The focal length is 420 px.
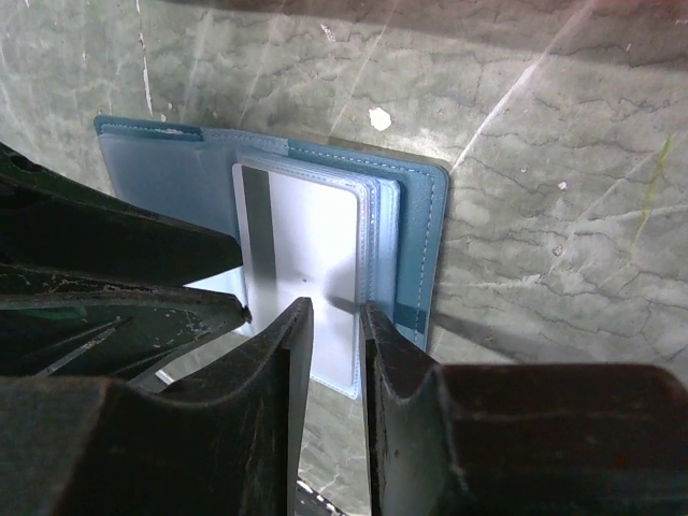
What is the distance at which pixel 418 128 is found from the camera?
0.123 m

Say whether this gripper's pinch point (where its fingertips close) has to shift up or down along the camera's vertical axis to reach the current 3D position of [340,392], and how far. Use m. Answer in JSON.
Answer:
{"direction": "down", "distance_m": 0.048}

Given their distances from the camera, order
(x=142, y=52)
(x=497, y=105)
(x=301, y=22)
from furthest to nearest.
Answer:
1. (x=142, y=52)
2. (x=301, y=22)
3. (x=497, y=105)

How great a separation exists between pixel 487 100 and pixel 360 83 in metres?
0.039

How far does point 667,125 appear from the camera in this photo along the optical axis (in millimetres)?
91

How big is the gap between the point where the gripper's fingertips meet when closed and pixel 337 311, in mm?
9

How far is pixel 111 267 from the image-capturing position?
0.502ft

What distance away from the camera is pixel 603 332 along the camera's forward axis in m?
0.117

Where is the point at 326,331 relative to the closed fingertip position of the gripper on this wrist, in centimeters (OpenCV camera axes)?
(-0.7, 1.3, 1.6)

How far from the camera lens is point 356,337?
15.9 cm

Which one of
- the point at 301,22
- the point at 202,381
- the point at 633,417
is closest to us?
the point at 633,417

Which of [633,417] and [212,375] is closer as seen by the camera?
[633,417]

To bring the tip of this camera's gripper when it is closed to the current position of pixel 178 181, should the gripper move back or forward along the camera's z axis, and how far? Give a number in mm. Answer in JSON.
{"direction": "forward", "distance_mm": 23}

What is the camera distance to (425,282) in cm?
14.0

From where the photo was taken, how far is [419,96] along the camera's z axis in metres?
0.119

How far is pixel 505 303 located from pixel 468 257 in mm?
18

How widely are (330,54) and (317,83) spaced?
0.034 ft

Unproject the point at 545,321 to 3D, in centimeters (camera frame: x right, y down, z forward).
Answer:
(5.8, 2.0, 12.5)

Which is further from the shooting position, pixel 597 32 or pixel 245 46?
pixel 245 46

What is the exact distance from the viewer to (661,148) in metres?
0.093

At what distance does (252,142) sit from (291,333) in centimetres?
8.0

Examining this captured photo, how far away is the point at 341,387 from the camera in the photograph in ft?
0.592

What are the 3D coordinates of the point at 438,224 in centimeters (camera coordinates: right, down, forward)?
(2.6, -0.9, 13.0)

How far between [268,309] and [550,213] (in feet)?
0.381

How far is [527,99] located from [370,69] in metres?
0.046

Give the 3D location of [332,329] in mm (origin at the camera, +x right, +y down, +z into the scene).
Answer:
(-7, 29, 163)

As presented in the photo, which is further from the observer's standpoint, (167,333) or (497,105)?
(167,333)
